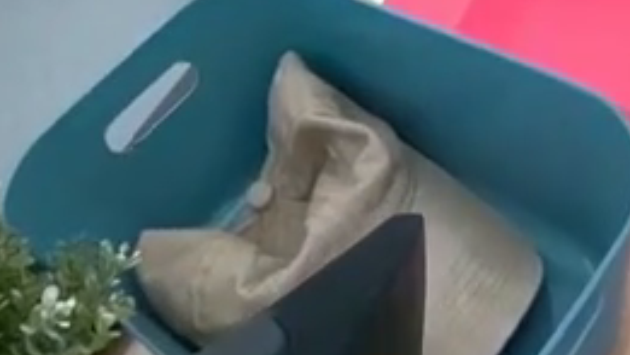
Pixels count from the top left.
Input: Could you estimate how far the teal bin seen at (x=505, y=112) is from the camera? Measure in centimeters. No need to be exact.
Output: 36
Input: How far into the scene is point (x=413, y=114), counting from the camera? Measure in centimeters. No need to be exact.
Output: 42
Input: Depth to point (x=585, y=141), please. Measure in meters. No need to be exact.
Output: 0.32
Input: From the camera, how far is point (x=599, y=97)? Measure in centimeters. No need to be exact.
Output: 30
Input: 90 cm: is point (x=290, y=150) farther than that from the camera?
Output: No.
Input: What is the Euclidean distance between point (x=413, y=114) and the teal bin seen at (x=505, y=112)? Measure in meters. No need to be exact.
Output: 0.07
